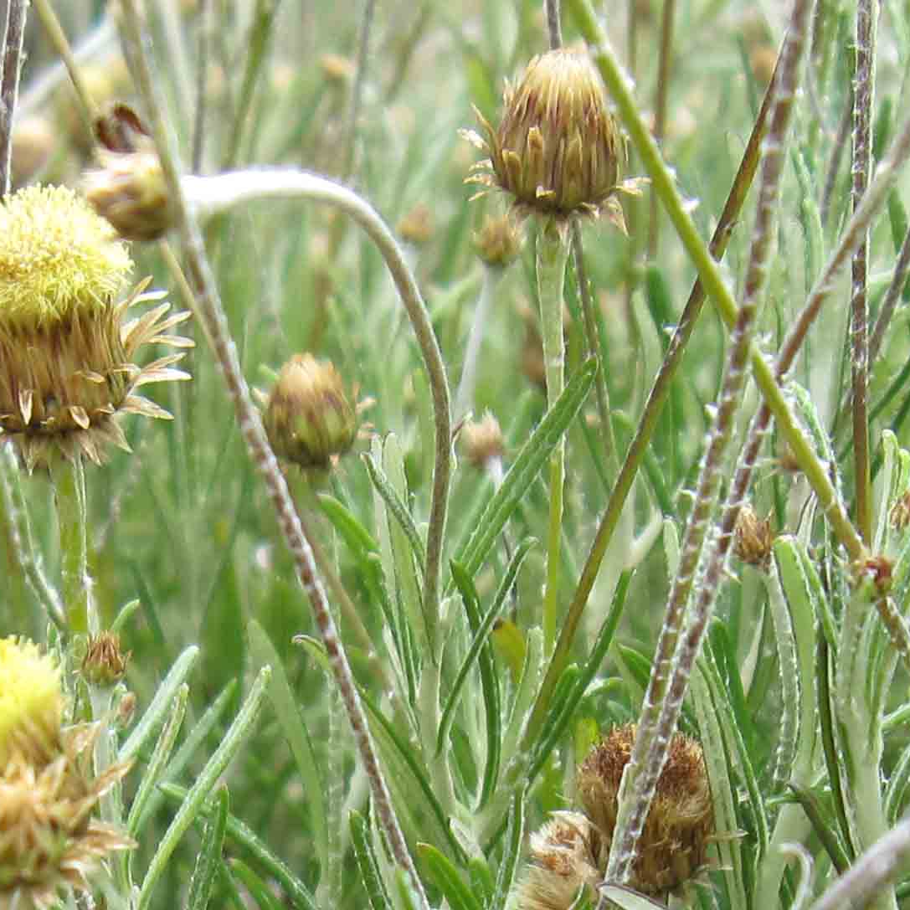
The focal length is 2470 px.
Input: How much more distant from the viewpoint is the dried flower head near (43, 331) than the brown seed head near (23, 829) in centimeters? Reply in plain English.
Output: Looks like 2.7 cm.
Input: Estimate the distance that separates the spot at (101, 676) and the brown dried floret near (557, 142). Measure in centimeters. Reply in plain English.
Output: They're about 4.1 cm apart.
Input: Depth reading at the brown dried floret near (557, 142) in centimeters? Reply in plain English.
Output: Estimated at 14.4 cm.
Input: Determine whether the spot at (6, 681) is positioned at a distance of less than 20 cm from the camera. Reply YES or NO.
Output: YES.
Input: How far off is the spot at (101, 676) from whoever took this picture in centimeters? Reply in plain English.
Output: Depth: 13.4 cm.
Input: depth of the spot at (522, 188)
Measure in centimeters. Reply in plain English.
Output: I'd estimate 14.6 cm.
Input: the spot at (129, 387) further than 6 cm from cam
Reply YES or NO.
Output: YES.
